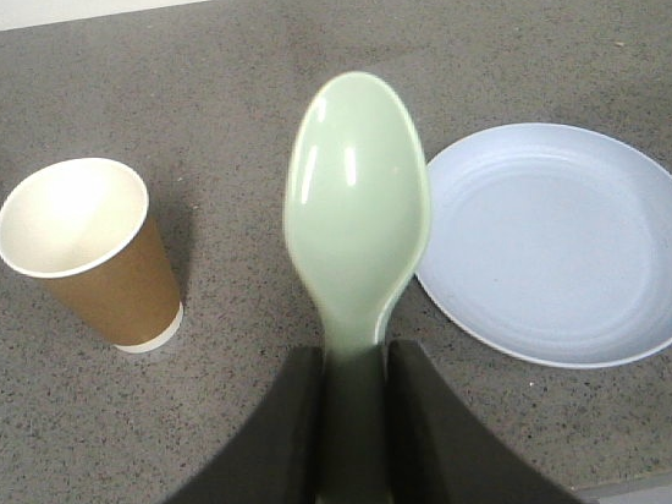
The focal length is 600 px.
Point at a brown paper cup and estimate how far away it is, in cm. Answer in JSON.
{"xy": [76, 229], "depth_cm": 39.4}
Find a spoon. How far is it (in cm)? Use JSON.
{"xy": [358, 198], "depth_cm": 13.2}
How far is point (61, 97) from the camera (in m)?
0.61
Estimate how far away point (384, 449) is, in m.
0.11
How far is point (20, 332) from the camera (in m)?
0.46
